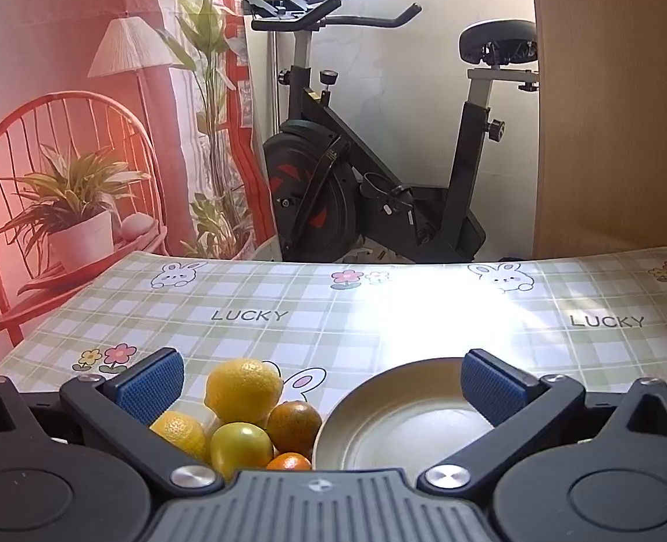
**Need to know how much deeper the bike located at (381, 188) is than the fruits located at (245, 388).**
around 707 millimetres

**Is the desk located at (439, 321) or is the empty plate located at (381, 435) the farther one from the camera?**
the desk

**Estimate the camera's range to point (61, 47).**
around 591 millimetres

**How far away does point (552, 267) sit from the point where this was shot?**
around 506 millimetres

**Guess how far point (519, 281) is from the lens.**
around 487 millimetres

**Check which of point (665, 238) and point (245, 91) is farther from the camera.**
point (245, 91)

